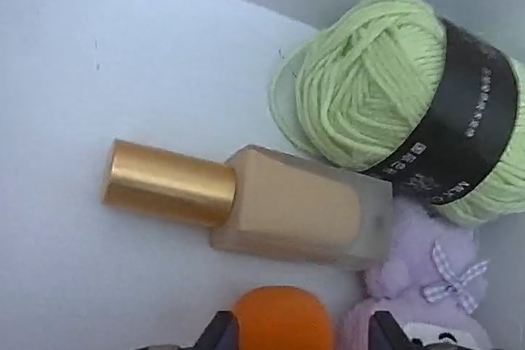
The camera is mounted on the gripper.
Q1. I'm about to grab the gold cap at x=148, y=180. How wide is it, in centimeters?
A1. 2.2

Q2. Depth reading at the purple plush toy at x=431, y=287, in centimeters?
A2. 21.5

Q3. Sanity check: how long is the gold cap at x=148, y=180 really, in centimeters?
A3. 4.4

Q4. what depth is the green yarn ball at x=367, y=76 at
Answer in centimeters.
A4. 19.3

